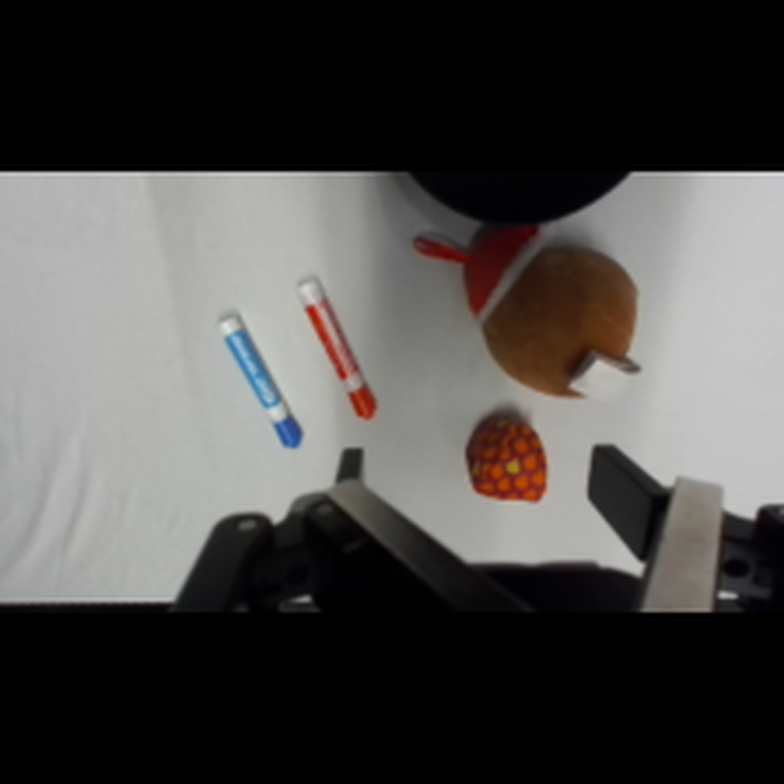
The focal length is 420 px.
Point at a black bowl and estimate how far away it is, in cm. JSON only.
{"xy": [509, 194], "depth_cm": 28.8}
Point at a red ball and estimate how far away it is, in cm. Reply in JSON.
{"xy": [509, 456], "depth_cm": 33.2}
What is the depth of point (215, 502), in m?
0.413
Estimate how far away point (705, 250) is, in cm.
32.0
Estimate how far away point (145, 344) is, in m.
0.358
